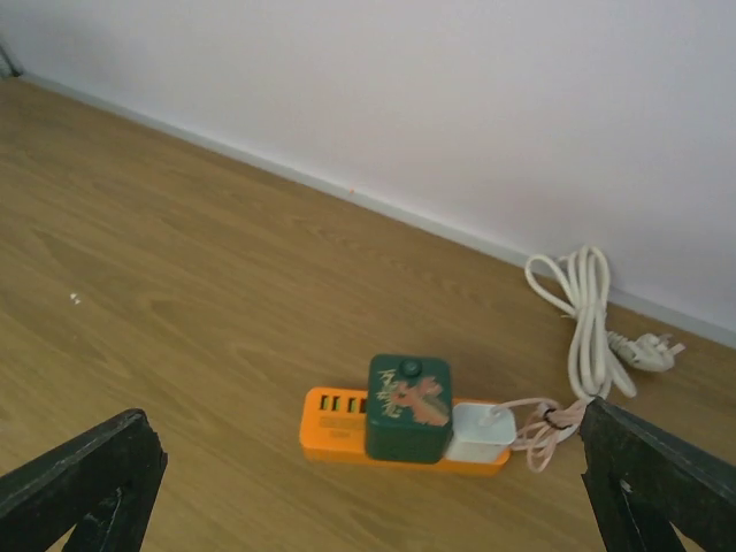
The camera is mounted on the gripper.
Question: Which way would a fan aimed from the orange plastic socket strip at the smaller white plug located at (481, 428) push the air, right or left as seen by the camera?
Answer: Right

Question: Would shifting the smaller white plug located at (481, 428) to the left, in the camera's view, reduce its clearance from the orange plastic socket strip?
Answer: Yes

